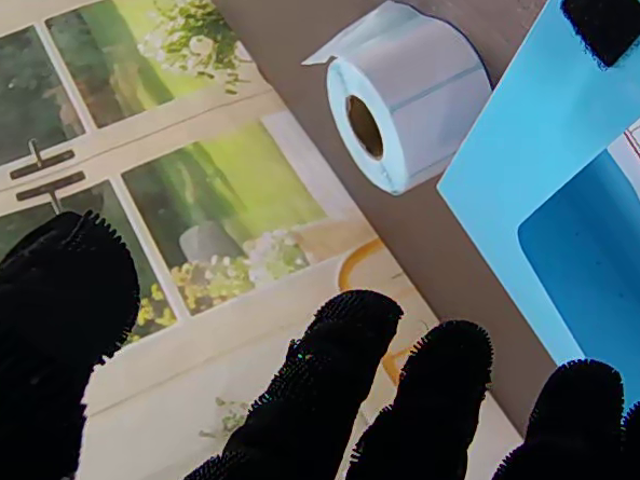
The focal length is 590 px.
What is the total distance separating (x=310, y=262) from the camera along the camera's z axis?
58.4cm

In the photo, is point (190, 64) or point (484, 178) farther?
point (190, 64)

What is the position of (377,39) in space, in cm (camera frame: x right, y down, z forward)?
(3.2, -11.4, 33.1)

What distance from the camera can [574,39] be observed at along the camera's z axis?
0.173 meters

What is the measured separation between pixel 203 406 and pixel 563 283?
0.341m

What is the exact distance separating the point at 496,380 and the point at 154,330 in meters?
0.302

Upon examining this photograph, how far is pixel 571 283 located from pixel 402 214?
266mm

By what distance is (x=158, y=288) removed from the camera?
56.1 cm

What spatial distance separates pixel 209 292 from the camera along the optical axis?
56.1 cm

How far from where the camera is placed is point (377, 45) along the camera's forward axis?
0.323 meters

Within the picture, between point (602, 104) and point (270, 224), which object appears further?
point (270, 224)

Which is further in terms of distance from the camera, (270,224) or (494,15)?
(270,224)

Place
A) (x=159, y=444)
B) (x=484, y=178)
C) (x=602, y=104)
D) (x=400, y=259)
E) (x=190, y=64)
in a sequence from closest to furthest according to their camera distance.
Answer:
(x=602, y=104) < (x=484, y=178) < (x=159, y=444) < (x=400, y=259) < (x=190, y=64)

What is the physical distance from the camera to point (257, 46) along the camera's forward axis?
0.683 metres

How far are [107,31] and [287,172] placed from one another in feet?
1.070

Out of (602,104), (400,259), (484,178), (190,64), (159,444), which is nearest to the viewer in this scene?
(602,104)

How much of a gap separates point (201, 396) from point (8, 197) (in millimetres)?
304

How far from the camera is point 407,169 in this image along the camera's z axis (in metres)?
0.324

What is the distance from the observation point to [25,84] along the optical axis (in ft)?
2.296

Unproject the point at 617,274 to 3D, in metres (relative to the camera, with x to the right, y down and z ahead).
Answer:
(0.139, 0.016, 0.278)

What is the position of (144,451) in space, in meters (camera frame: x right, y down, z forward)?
(-0.142, 0.170, 0.482)

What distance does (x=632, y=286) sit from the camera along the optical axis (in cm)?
27.7

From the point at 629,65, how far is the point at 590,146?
3.4 centimetres
